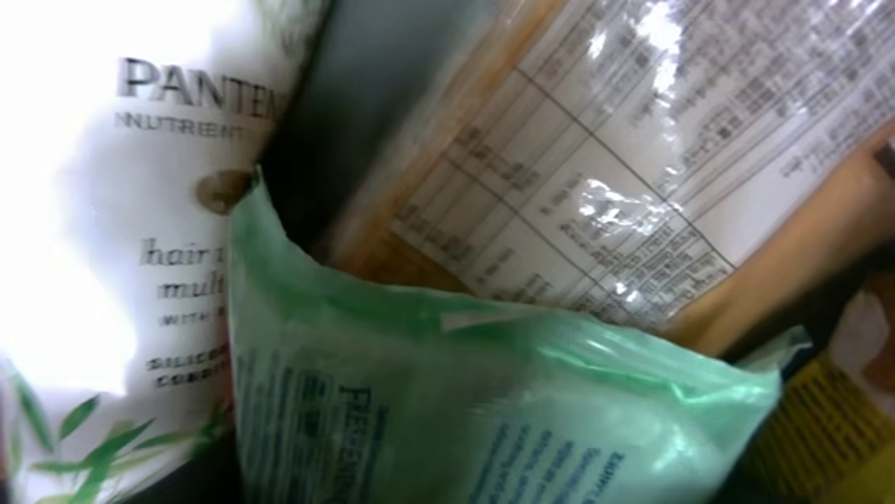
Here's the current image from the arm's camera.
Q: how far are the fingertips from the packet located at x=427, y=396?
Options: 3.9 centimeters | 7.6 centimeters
3.9 centimeters
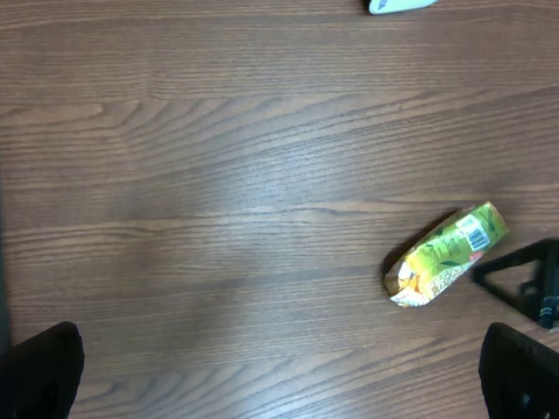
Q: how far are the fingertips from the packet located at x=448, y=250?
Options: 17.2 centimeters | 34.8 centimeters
34.8 centimeters
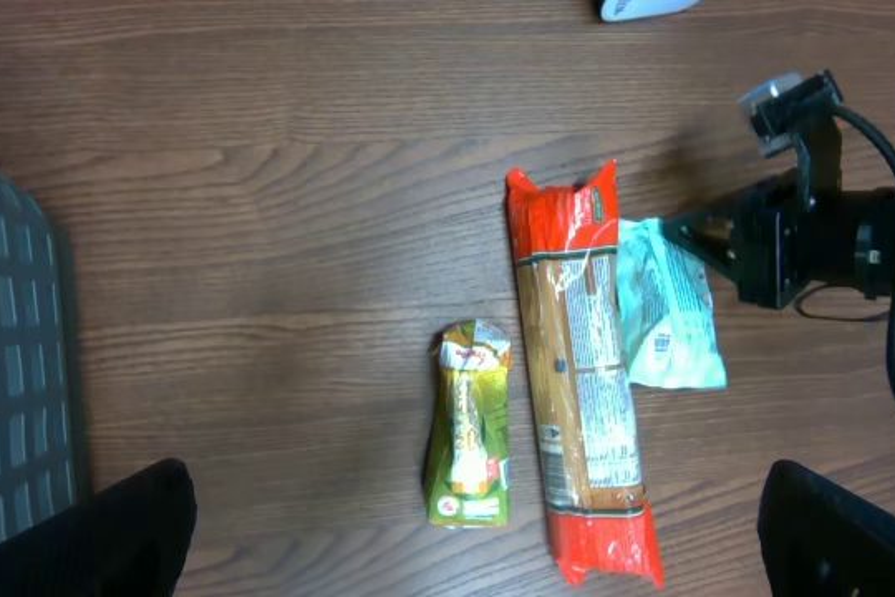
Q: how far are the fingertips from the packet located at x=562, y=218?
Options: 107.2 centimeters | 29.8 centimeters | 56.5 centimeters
29.8 centimeters
